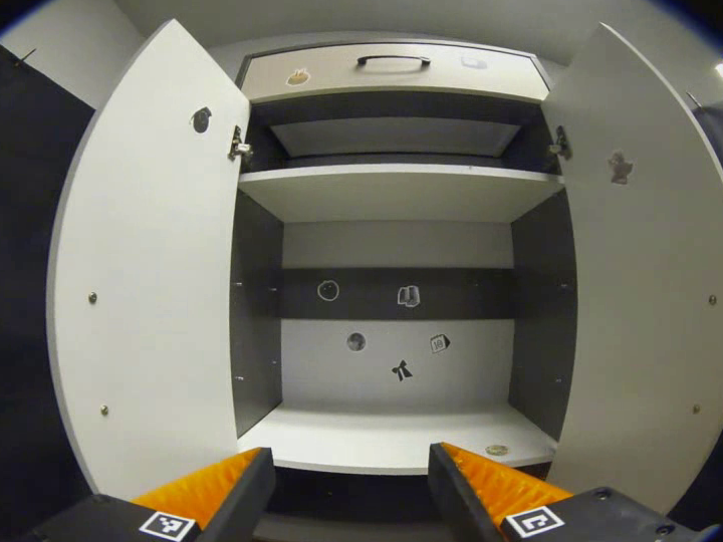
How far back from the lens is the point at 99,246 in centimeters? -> About 18.3 cm.
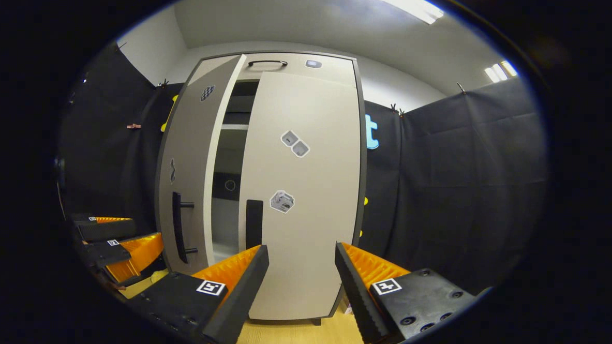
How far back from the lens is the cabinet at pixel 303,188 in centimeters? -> About 32.5 cm.
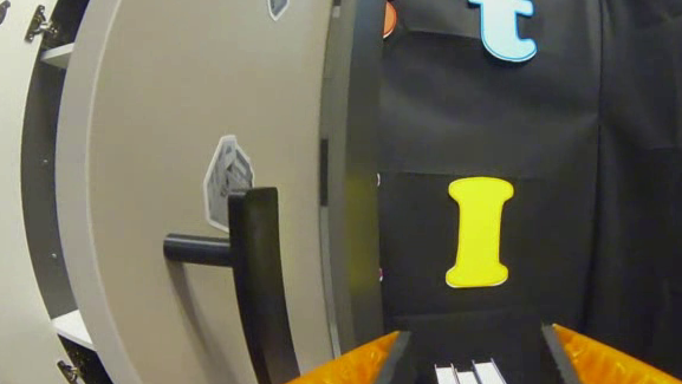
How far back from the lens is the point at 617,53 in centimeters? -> About 79.7 cm.
